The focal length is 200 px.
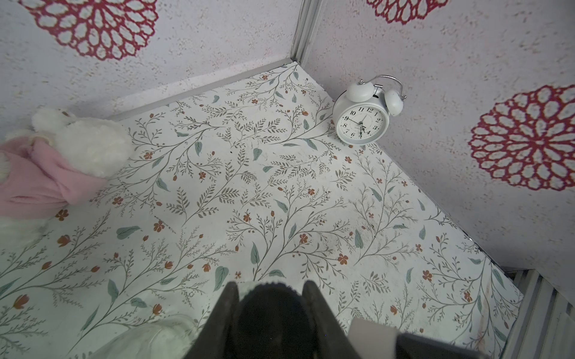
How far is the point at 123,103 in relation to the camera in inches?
16.09

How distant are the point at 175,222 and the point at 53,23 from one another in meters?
0.32

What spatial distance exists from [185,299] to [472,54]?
594mm

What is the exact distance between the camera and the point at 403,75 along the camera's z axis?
440 millimetres

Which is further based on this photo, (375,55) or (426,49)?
(375,55)

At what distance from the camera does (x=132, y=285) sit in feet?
0.91

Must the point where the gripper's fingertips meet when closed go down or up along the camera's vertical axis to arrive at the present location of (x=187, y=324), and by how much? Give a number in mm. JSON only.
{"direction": "down", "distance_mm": 133}

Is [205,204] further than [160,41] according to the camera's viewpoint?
No

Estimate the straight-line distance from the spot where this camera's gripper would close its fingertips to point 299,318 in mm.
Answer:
26

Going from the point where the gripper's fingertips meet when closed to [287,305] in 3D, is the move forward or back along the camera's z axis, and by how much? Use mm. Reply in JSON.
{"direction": "back", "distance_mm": 23}

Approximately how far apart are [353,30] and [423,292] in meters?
0.54

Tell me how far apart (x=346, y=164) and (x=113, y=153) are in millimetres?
414

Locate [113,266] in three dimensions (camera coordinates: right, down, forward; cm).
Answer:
(-22.4, 11.8, 28.2)

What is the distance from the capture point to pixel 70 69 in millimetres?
332

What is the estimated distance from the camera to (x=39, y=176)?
0.23m

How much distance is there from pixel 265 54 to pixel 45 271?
0.60 m

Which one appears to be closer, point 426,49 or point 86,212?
point 86,212

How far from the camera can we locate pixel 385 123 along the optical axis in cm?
40.0

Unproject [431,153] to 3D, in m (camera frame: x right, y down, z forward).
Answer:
(0.361, -0.051, 0.458)

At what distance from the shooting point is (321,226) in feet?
1.19

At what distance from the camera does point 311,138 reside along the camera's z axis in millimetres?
455

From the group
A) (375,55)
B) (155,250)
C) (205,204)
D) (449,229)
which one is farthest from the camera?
(375,55)

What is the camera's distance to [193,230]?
32.2cm

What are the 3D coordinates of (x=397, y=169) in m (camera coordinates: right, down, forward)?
(0.284, -0.017, 0.461)

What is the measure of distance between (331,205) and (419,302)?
204mm

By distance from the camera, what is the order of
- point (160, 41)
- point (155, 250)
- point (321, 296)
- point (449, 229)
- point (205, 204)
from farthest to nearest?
1. point (449, 229)
2. point (160, 41)
3. point (205, 204)
4. point (155, 250)
5. point (321, 296)

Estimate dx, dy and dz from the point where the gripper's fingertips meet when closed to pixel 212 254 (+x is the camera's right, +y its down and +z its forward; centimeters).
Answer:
(-9.5, 6.1, 21.6)
